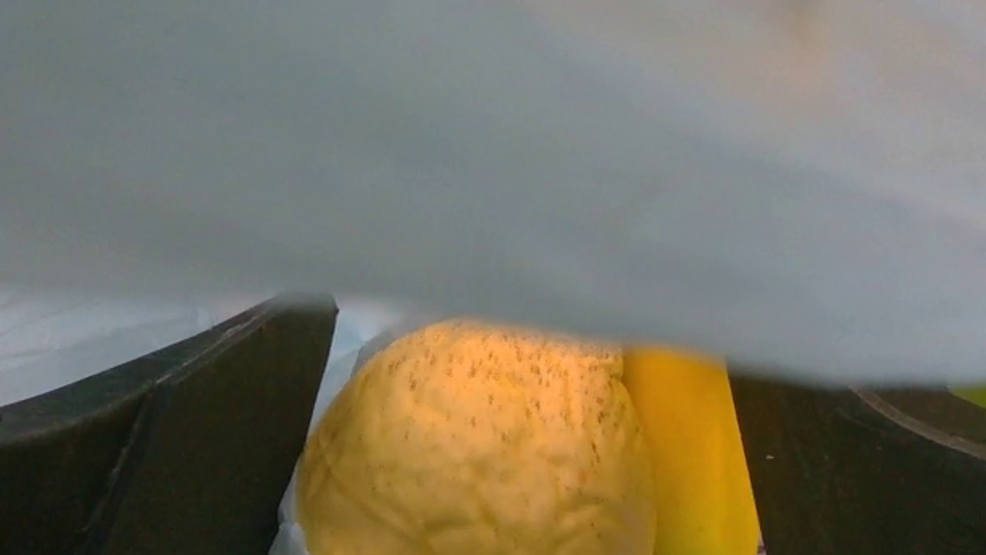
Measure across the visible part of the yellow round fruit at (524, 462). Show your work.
Actual span ≈ 6.1 cm
Endpoints: (297, 462), (649, 462)
Span in the image = 649 − 297 = 352 px
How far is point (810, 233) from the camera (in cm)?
18.9
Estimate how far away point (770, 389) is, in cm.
11.9
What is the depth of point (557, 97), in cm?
19.2
